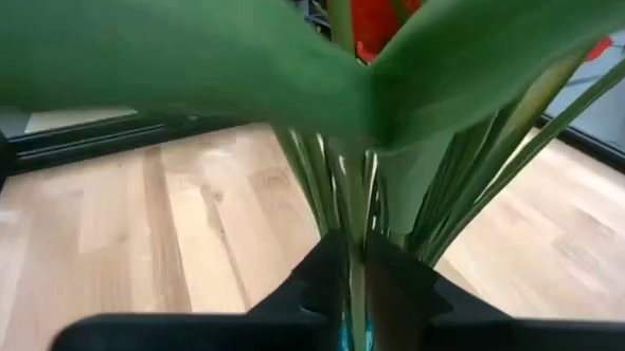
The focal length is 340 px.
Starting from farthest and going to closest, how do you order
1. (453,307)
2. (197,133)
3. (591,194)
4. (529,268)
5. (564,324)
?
(197,133) > (591,194) > (529,268) > (453,307) > (564,324)

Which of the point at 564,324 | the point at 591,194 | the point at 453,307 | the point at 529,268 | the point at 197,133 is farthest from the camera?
the point at 197,133

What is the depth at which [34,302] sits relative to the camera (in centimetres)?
29.7

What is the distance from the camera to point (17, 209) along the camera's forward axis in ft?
1.283

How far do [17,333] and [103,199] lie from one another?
0.529ft

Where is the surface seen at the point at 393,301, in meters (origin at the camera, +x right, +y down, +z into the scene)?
(0.018, 0.028, 0.074)

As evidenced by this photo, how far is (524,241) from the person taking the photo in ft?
1.133

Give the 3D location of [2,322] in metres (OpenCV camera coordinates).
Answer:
(-0.254, 0.122, 0.283)

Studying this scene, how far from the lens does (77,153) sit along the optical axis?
46.3 cm

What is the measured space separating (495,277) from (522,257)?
0.142 ft

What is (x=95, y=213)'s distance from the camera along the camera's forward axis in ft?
1.263

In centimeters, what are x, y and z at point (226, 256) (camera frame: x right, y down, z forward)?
(-8.4, 8.0, 33.6)

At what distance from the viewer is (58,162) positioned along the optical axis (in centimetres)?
45.5

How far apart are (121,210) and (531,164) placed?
516 mm

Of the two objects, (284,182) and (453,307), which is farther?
(284,182)

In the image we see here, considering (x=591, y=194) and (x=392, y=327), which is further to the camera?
(x=591, y=194)

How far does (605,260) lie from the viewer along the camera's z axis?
32.4 centimetres

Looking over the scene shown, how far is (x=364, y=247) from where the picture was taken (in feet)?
0.328

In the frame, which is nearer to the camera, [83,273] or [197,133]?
[83,273]

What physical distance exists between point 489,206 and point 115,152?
490 millimetres

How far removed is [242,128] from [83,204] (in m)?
0.231

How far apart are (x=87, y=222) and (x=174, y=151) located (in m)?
0.147

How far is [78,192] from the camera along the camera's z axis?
1.356 ft
